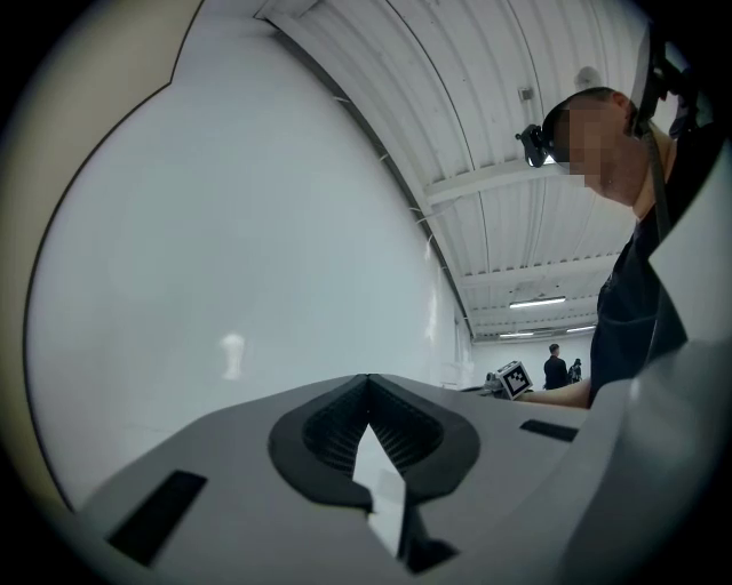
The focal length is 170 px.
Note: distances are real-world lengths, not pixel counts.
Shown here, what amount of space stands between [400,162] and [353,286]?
3.886ft

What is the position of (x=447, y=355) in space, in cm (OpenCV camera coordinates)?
(120.1, 90.6, 230.6)

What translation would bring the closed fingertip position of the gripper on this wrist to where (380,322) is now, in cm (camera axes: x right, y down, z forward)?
(7.5, 10.8, 84.2)

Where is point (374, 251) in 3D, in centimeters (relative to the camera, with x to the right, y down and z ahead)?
(5.4, -24.7, 99.4)

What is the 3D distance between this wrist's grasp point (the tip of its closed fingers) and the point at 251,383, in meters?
0.472

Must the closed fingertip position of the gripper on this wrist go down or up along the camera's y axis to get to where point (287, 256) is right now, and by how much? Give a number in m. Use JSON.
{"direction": "up", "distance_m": 0.180}

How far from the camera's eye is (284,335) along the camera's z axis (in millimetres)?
503

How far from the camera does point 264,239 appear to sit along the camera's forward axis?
1.583 ft

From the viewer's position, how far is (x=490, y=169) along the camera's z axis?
1161 millimetres

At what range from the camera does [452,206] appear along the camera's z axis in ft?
5.569

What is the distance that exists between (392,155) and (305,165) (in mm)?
917

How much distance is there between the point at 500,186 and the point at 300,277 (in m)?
2.030

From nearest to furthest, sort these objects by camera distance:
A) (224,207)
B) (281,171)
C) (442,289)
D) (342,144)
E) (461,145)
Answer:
(224,207)
(281,171)
(342,144)
(461,145)
(442,289)

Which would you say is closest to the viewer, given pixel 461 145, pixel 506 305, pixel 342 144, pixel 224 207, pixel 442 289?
pixel 224 207

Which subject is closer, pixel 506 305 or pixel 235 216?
pixel 235 216

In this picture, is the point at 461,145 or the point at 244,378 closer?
the point at 244,378

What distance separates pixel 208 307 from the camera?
340 mm

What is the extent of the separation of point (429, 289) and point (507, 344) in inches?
218.57

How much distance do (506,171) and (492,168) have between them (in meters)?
0.138

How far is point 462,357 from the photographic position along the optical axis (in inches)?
163.79

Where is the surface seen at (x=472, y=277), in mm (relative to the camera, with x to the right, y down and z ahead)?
(1946, -307, 2832)

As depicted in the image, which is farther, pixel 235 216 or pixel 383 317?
pixel 383 317

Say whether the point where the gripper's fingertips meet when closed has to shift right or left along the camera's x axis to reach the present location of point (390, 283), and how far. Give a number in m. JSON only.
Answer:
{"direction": "right", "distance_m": 0.155}

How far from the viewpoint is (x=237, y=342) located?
38.8cm

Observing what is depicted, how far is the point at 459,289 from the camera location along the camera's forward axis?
9.723 ft

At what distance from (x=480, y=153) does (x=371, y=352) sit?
72.79 inches

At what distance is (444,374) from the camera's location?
1.184m
